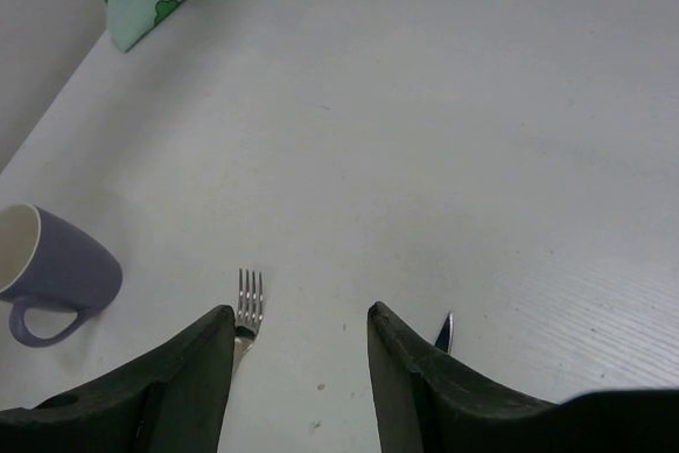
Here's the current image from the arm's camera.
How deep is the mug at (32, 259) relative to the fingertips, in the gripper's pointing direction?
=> 14.3 centimeters
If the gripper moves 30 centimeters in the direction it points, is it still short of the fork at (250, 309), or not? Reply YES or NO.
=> NO
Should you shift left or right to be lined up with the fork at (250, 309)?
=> Left
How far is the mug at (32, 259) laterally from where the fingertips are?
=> Left 21.3 centimeters
